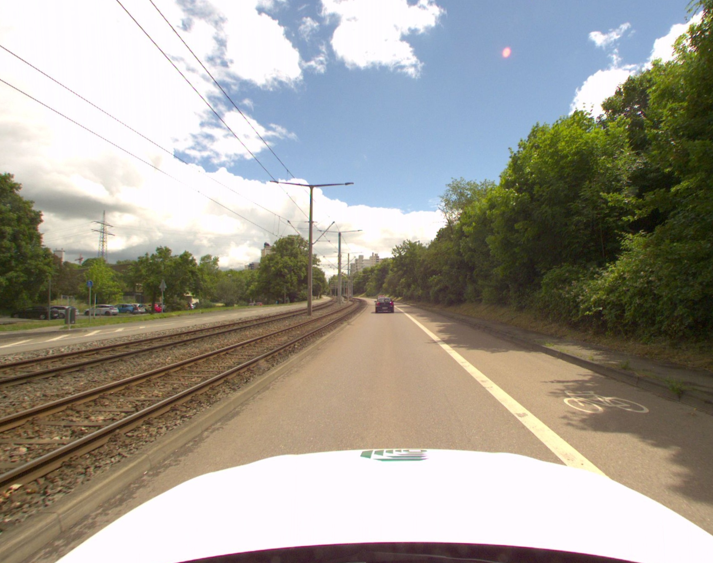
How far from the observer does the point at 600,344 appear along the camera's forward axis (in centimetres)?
1038

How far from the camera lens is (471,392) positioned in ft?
20.4

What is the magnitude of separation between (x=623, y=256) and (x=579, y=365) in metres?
3.65

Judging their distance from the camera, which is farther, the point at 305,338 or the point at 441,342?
the point at 305,338

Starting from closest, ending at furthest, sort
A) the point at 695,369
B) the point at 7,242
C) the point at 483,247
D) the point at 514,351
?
1. the point at 695,369
2. the point at 514,351
3. the point at 483,247
4. the point at 7,242

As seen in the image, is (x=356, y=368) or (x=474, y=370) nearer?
(x=474, y=370)

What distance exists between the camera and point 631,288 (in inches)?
359

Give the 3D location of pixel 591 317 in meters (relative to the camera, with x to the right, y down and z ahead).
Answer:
(7.19, 1.08, 11.86)

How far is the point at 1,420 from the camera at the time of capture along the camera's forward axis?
17.5ft

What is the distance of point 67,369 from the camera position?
925 cm

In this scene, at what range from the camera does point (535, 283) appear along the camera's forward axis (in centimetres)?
1939

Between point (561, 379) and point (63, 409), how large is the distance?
793 centimetres

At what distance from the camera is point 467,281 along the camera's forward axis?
31005mm

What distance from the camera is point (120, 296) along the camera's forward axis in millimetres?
76601

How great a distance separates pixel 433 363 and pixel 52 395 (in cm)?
701

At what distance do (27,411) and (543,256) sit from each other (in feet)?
55.4

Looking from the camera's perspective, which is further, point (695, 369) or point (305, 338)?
point (305, 338)

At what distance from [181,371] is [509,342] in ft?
31.1

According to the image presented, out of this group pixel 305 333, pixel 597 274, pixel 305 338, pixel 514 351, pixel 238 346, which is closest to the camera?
pixel 514 351

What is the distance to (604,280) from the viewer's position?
10.7 m

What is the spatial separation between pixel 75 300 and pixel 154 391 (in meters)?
77.5

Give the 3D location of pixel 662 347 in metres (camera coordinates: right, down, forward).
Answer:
(6.74, 1.43, 8.40)

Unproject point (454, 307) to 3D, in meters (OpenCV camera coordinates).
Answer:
(9.19, 2.40, 36.80)
